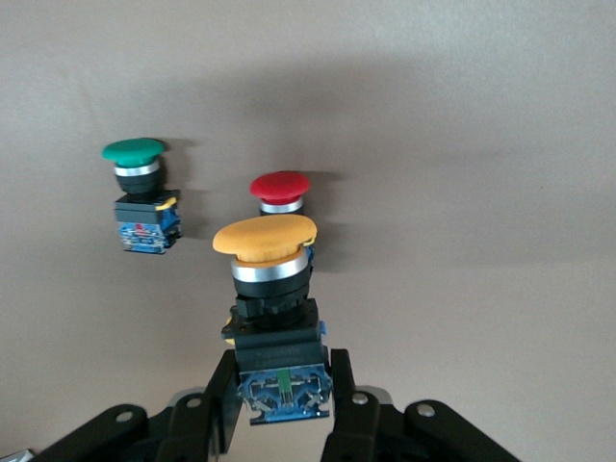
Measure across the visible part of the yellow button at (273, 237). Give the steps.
Physical size ≈ 4.1 cm
Endpoints: (213, 244), (316, 233)
Size in the image = sqrt((316 - 213)^2 + (244 - 233)^2) = 104 px
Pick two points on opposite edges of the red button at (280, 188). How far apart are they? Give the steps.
Physical size ≈ 3.7 cm
Endpoints: (250, 188), (308, 188)
Size in the image = 308 - 250 = 58 px
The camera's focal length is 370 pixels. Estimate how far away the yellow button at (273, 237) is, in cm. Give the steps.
Distance = focal length * physical size / size in the image = 370 * 4.1 / 104 = 14.6 cm
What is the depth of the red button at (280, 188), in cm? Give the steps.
Distance = focal length * physical size / size in the image = 370 * 3.7 / 58 = 23.6 cm
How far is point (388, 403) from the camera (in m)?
0.12
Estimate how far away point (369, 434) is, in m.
0.10
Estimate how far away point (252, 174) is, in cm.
26.5
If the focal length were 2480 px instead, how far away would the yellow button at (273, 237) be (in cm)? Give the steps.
Distance = focal length * physical size / size in the image = 2480 * 4.1 / 104 = 97.8 cm
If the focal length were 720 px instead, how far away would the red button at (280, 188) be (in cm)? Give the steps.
Distance = focal length * physical size / size in the image = 720 * 3.7 / 58 = 45.9 cm
